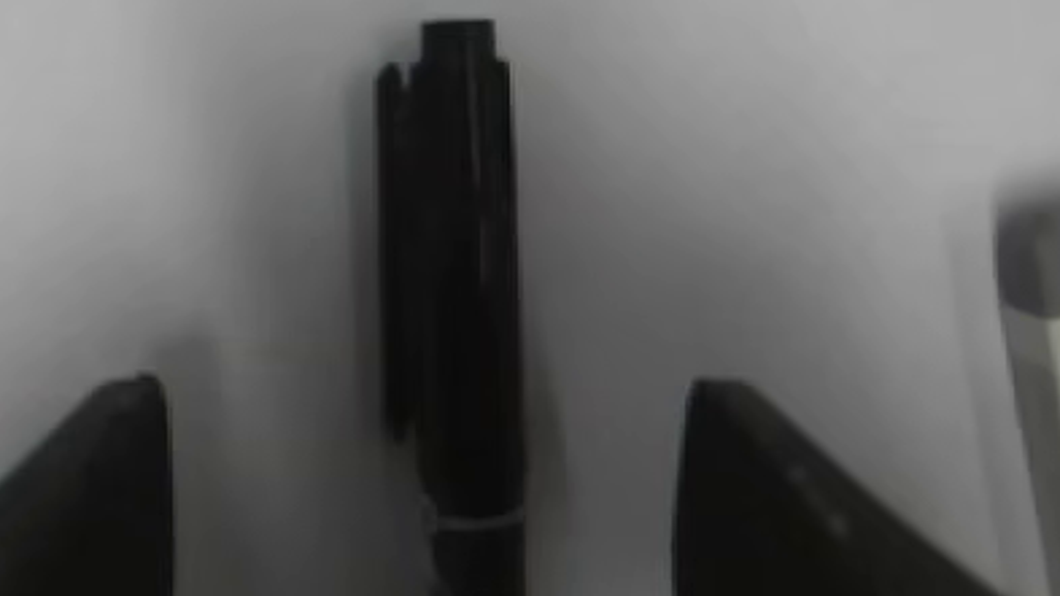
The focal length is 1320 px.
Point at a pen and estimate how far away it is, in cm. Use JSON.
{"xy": [443, 117], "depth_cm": 12.9}
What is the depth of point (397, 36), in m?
0.136
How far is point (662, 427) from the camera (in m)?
0.142
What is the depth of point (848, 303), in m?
0.143
